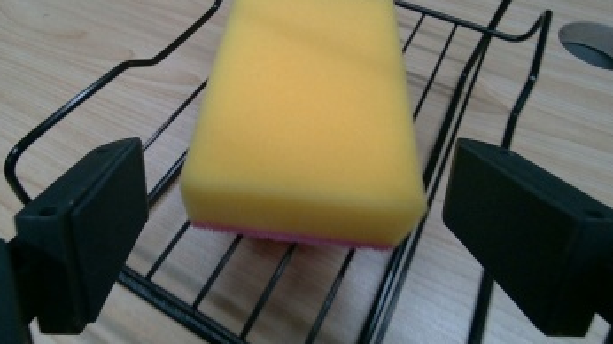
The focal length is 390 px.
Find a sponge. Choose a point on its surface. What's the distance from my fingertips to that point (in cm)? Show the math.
Where the fingertips would meet: at (293, 167), depth ≈ 11.2 cm
Sponge: at (305, 110), depth ≈ 12.5 cm
Ahead = object depth - fingertip depth = 12.5 - 11.2 = 1.3 cm
Right of the fingertips ≈ 0.5 cm
Down from the fingertips ≈ -1.8 cm
Straight-line distance = √(ahead² + right² + down²) = √(1.3² + 0.5² + (-1.8)²) = 2.3 cm
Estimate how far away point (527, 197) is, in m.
0.071
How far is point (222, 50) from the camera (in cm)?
14.3
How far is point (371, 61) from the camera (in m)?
0.139
